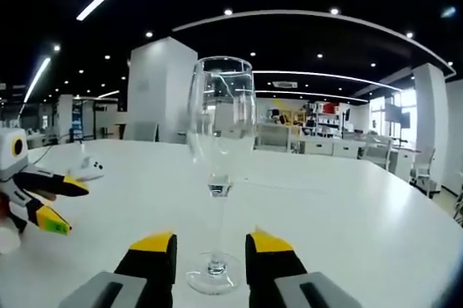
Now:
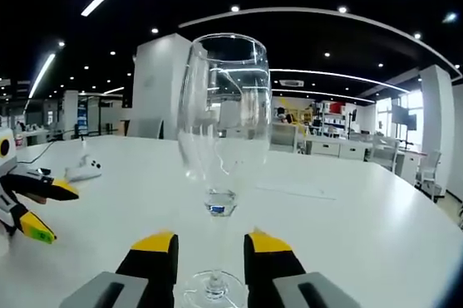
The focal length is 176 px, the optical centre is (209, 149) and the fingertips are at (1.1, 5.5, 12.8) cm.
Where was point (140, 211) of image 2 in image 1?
[144, 206]
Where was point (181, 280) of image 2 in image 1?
[184, 260]
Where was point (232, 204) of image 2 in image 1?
[228, 184]
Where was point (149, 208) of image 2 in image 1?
[152, 204]
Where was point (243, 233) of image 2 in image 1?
[244, 232]
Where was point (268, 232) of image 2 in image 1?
[269, 230]
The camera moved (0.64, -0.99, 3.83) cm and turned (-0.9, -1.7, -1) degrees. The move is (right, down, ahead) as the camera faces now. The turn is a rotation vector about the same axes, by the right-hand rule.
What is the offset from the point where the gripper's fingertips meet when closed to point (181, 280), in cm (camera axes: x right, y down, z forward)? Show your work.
In image 1: (184, 260)
Lens distortion: too large to triangulate
Estimated depth ≈ 16.6 cm
Right of the camera ≈ -3.3 cm
Down from the camera ≈ 15.6 cm
From the fingertips = (right, down, depth) − fingertips = (-3.3, 15.6, 16.6) − (1.1, 5.5, 12.8) = (-4.4, 10.1, 3.8) cm
Is that point where the fingertips would close? no
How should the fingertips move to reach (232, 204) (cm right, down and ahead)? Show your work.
In image 1: (228, 184)
Lens distortion: too large to triangulate
Estimated depth ≈ 10.7 cm
Right of the camera ≈ 1.5 cm
Down from the camera ≈ 3.5 cm
From the fingertips = (right, down, depth) − fingertips = (1.5, 3.5, 10.7) − (1.1, 5.5, 12.8) = (0.4, -2.0, -2.1) cm
Is that point where the fingertips would close? no
